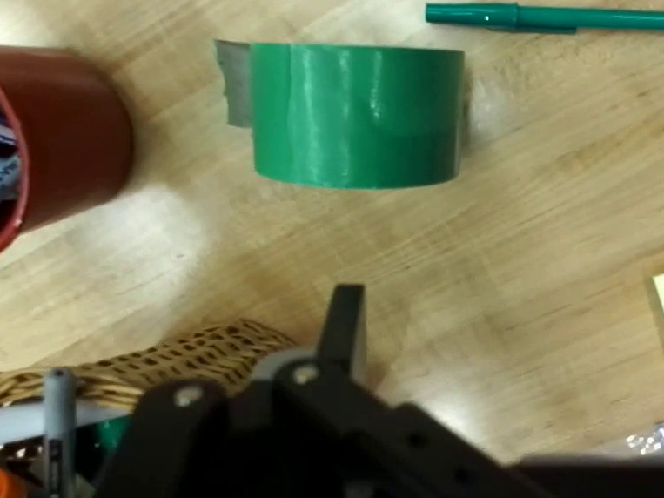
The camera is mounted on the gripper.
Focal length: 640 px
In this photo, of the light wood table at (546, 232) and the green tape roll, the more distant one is the light wood table.
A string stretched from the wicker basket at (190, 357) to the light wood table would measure 6.6 inches.
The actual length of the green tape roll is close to 3.9 inches.
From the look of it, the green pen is 10.5 inches from the camera.
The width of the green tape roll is 1.9 inches.
